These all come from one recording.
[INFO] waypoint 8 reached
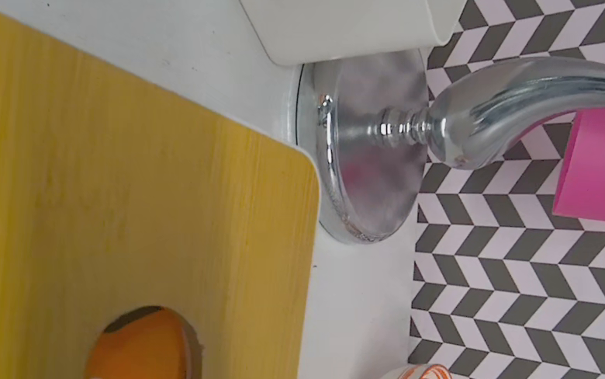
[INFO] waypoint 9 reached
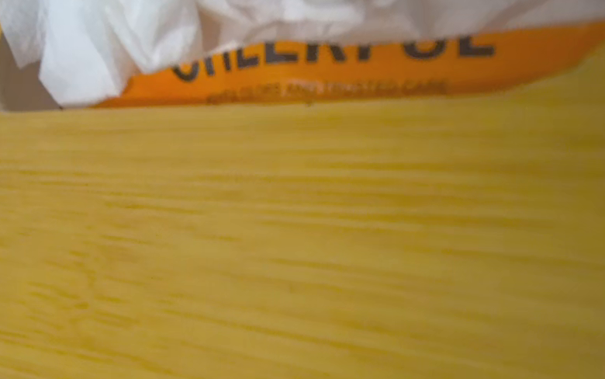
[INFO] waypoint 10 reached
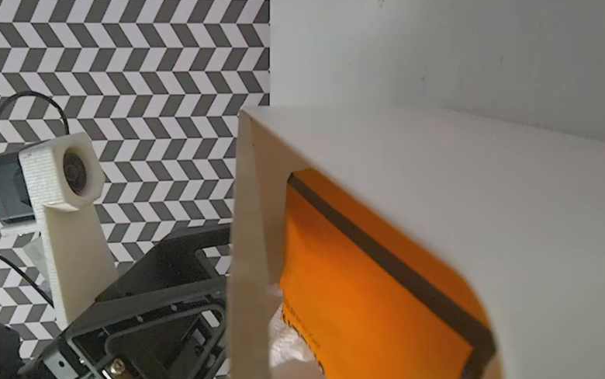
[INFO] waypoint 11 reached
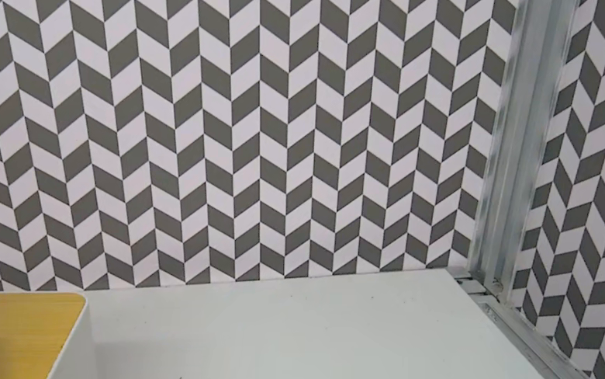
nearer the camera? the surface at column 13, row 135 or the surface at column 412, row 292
The closer one is the surface at column 13, row 135.
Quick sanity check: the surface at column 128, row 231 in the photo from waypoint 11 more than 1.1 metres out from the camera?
no
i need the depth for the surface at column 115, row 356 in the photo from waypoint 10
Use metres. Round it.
The surface at column 115, row 356 in the photo from waypoint 10 sits about 0.22 metres away.
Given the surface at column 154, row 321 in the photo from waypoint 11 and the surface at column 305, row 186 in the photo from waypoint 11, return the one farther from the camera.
I'd go with the surface at column 305, row 186 in the photo from waypoint 11.
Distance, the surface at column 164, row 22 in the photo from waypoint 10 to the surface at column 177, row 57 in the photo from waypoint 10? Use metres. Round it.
Roughly 0.04 metres in a straight line.
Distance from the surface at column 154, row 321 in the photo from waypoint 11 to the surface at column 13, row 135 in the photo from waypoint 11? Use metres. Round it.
I'd say 0.20 metres.
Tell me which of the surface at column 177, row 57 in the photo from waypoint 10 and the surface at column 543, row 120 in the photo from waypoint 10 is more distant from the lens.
Probably the surface at column 177, row 57 in the photo from waypoint 10.
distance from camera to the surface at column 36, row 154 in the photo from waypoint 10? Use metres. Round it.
Depth: 0.23 metres.
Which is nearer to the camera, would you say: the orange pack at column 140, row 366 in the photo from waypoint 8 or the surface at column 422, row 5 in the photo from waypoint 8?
The orange pack at column 140, row 366 in the photo from waypoint 8 is closest.
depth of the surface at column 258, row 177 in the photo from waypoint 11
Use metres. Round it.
Somewhere near 0.50 metres.
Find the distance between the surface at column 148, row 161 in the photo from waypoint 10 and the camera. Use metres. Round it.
Looks like 0.60 metres.
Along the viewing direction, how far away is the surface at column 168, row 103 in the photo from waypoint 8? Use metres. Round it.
That's 0.13 metres.
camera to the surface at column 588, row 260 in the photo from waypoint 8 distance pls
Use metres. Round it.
Maybe 0.43 metres.
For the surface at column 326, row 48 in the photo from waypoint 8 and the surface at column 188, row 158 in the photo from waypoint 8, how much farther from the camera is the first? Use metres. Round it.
Around 0.15 metres, I think.
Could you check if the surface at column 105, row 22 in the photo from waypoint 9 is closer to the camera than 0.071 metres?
no
